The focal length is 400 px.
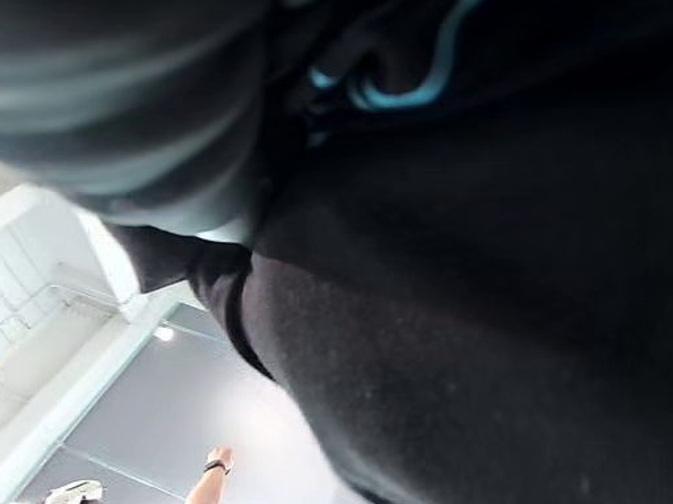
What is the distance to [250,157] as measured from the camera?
7.7 centimetres

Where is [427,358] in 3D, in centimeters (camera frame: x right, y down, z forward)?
(1.8, 2.1, 7.8)

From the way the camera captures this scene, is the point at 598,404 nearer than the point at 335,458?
Yes

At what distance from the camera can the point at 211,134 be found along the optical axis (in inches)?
2.58

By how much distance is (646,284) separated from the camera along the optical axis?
0.221 ft

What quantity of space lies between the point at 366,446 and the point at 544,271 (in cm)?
5.1

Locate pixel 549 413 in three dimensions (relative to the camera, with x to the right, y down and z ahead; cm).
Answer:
(3.6, 2.8, 6.7)

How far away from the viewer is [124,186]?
0.069m

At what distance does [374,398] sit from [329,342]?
15 mm

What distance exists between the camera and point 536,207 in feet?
0.247

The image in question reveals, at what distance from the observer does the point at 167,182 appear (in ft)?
0.228

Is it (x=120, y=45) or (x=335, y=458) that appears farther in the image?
(x=335, y=458)

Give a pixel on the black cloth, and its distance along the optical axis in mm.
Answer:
(512, 336), 72 mm

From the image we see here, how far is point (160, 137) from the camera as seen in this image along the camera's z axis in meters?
0.062

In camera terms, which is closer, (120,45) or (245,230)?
(120,45)

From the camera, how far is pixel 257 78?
7.5 centimetres

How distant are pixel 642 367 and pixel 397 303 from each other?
41 mm
